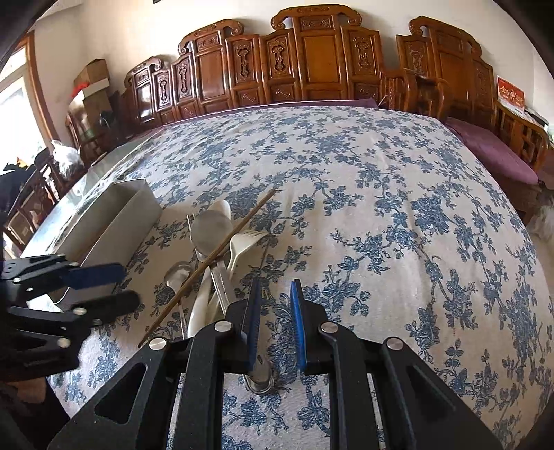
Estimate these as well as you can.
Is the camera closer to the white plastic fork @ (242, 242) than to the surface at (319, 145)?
Yes.
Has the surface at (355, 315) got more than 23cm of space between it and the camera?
No.
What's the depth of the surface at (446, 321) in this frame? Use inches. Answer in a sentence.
The z-distance from the camera to the surface at (446, 321) is 4.7in.
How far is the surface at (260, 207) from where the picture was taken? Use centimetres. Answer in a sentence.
The camera sees the surface at (260, 207) at a depth of 23.4cm.
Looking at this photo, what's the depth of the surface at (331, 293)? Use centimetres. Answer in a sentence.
The depth of the surface at (331, 293) is 16.0cm.
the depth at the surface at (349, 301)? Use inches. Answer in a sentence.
Relative to the camera, the surface at (349, 301) sits at a depth of 6.0in.
